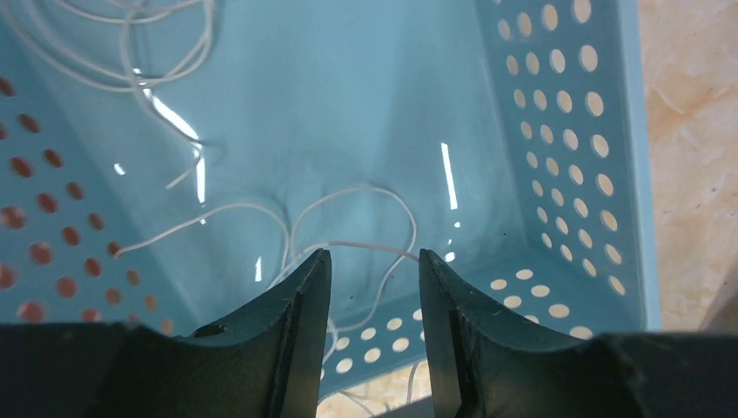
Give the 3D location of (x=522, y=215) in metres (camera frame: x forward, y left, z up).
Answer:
(0.206, -0.081, -0.003)

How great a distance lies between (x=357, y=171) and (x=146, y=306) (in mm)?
119

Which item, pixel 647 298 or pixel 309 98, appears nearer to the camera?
pixel 647 298

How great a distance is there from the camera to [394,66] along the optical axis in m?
0.176

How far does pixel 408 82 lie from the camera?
179 millimetres

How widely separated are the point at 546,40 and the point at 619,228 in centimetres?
7.3

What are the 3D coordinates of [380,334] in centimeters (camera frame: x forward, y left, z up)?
(19.6, -0.3, -6.5)

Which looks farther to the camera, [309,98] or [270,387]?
[309,98]

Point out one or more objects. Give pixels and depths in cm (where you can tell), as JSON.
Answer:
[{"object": "white cable", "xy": [365, 246]}, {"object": "blue basket", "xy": [557, 175], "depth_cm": 16.0}]

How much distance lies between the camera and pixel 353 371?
180 mm

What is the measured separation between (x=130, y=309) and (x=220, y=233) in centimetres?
5.1

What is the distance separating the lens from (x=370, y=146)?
0.187 m

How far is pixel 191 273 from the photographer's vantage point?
197 millimetres

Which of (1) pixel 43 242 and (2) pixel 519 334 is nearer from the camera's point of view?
(2) pixel 519 334

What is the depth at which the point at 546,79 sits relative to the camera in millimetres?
142

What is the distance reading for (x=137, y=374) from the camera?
0.108 feet

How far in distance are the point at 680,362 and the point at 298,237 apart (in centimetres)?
17.9

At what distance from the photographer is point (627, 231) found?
5.15 inches
